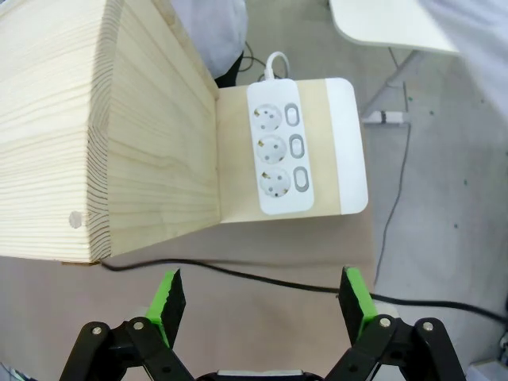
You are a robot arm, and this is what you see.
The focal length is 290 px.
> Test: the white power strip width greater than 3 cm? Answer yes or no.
yes
